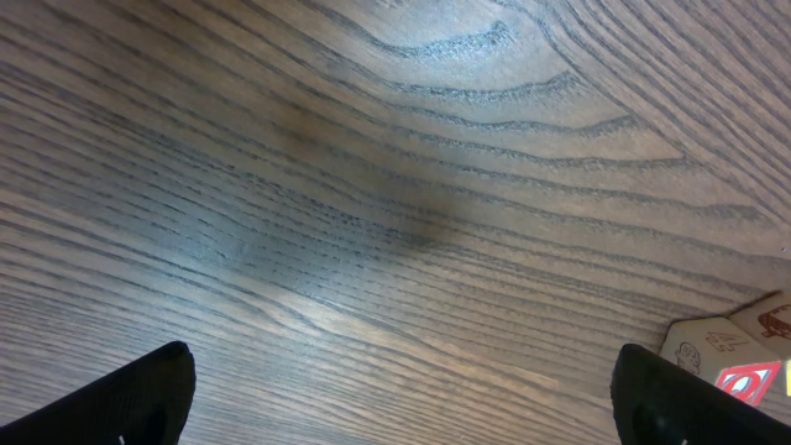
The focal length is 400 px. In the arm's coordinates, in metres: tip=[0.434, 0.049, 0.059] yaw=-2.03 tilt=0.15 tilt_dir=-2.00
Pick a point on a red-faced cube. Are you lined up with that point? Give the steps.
Red-faced cube: at (707, 346)
Going straight down, the gripper lands at: (369, 236)
Offset right in the picture: about 0.155 m
Offset up in the picture: about -0.059 m
Picture right, in the arm's axes = (cos(yaw), sin(yaw)) = (cos(-2.03), sin(-2.03)) = (-0.443, -0.896)
Picture up, in the arm's axes = (-sin(yaw), cos(yaw)) = (0.896, -0.443)
Move = offset right * picture right + offset up * picture up = 0.155 * (-0.443, -0.896) + (-0.059) * (0.896, -0.443) = (-0.122, -0.113) m
New position = tip + move = (0.434, 0.049) + (-0.122, -0.113) = (0.312, -0.064) m
Length of the move = sqrt((-0.122)^2 + (-0.113)^2) = 0.166 m
Lined up (within 0.02 m)? 0.166 >= 0.02, so no
